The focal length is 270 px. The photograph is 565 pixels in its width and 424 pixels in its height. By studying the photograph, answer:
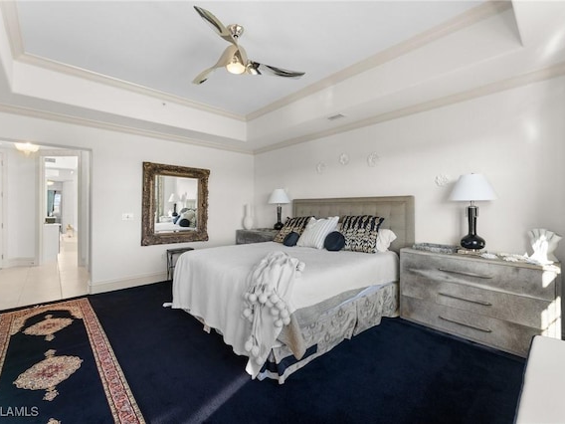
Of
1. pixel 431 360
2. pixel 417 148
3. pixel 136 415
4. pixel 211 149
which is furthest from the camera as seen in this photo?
pixel 211 149

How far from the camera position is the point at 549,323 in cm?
205

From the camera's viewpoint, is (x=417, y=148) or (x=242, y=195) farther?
(x=242, y=195)

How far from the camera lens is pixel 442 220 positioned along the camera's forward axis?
3090 mm

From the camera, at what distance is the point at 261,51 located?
9.18ft

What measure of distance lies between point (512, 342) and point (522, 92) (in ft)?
7.63

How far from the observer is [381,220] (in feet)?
11.0

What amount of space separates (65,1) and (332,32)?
2.20 metres

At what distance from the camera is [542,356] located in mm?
935

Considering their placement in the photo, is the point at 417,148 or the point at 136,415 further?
the point at 417,148

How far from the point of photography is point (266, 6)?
85.8 inches

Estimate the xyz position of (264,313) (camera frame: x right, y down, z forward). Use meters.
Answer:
(-0.13, 0.71, 1.90)

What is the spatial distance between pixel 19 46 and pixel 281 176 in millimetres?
3706

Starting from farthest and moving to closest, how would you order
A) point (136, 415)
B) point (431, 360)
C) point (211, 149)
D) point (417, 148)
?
point (211, 149) → point (417, 148) → point (431, 360) → point (136, 415)

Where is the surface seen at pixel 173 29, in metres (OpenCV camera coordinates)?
(-0.99, -1.66, 2.48)

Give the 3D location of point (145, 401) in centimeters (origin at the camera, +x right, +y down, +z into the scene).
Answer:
(-88, 122, 176)

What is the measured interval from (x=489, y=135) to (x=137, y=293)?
481 cm

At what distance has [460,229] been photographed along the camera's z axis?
2954 mm

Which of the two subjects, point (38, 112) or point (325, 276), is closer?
point (325, 276)

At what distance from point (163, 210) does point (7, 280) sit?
278cm

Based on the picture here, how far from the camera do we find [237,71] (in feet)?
7.86

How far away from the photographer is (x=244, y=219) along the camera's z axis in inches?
217

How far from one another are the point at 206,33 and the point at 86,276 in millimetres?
4655
